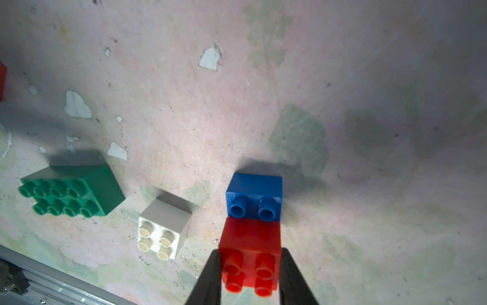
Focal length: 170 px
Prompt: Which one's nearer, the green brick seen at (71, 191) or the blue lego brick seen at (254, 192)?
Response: blue lego brick

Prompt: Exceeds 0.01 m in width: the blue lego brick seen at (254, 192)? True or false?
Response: true

